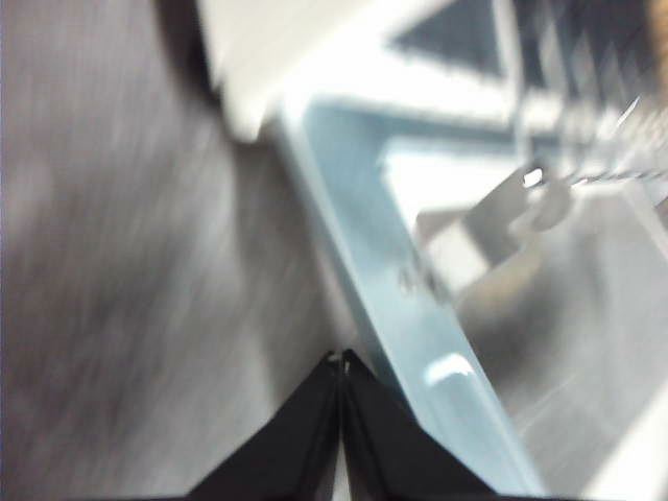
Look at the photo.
Need depth of the spot at pixel (212, 20) from the camera.
148 mm
How far does the spot at pixel (26, 113) lie from the point of view of this shot?
125 mm
Quick one: depth of the spot at pixel (325, 400)?
92 mm
